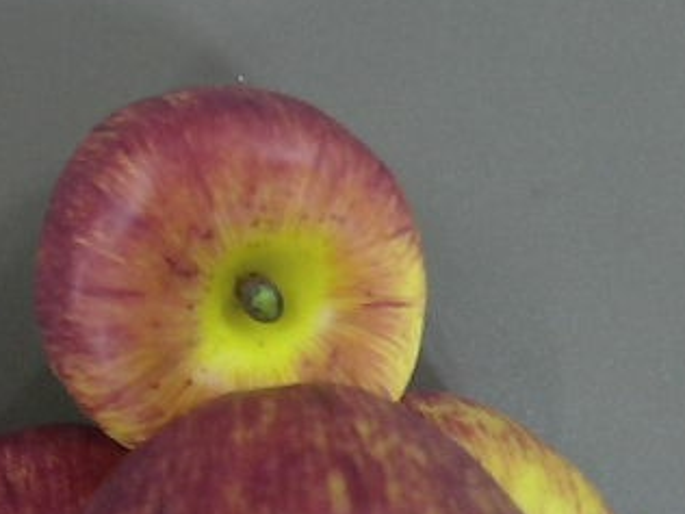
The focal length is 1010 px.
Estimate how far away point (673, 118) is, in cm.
23.9
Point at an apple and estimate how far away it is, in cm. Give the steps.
Location: (228, 243)
Opposite edges: (37, 289), (412, 221)
Span in the image = sqrt((412 - 37)^2 + (289 - 221)^2) = 381 px
Actual span: about 6.4 cm
Depth = focal length * actual span / span in the image = 1010 * 6.4 / 381 = 17.0 cm
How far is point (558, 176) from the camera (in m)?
0.234
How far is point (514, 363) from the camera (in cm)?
23.2
